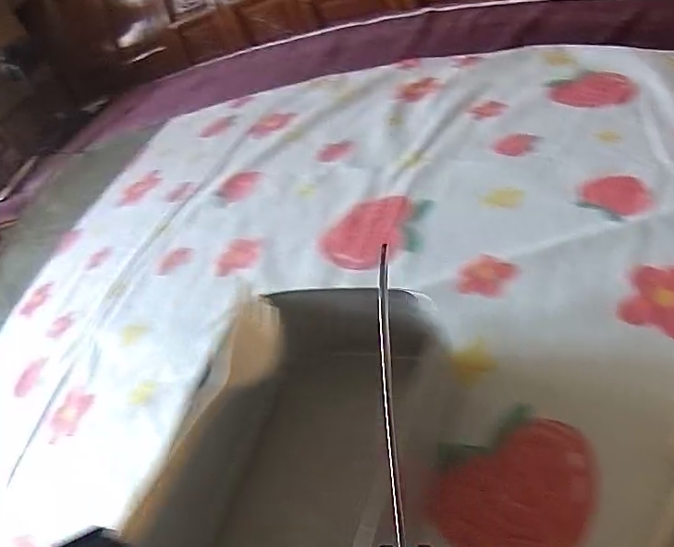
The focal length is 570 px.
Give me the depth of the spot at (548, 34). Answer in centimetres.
84.8 cm
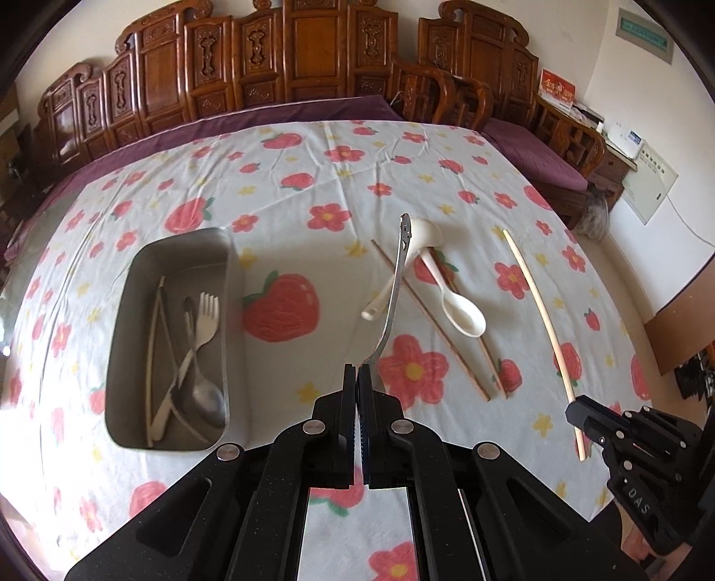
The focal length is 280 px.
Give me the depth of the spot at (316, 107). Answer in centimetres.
84.6 cm
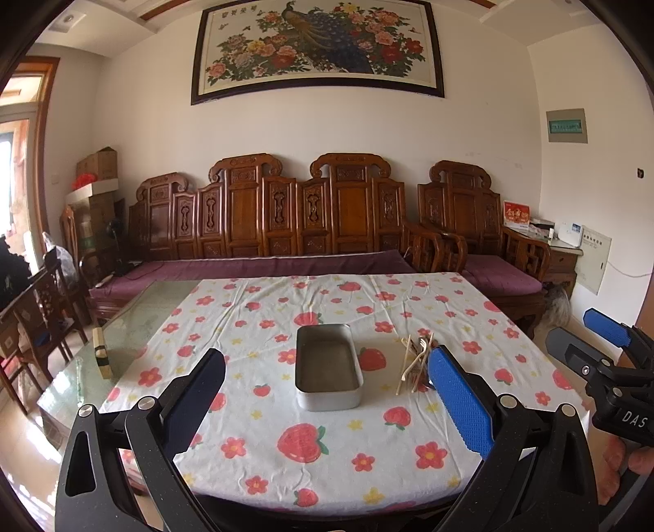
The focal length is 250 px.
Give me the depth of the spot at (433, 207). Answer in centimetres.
153.2 cm
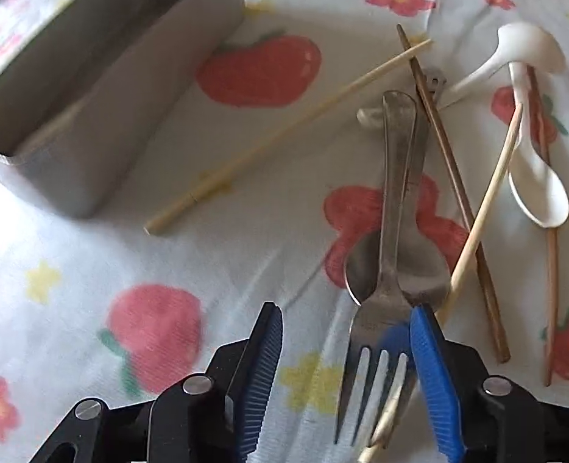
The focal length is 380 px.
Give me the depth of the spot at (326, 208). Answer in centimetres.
17.0 cm
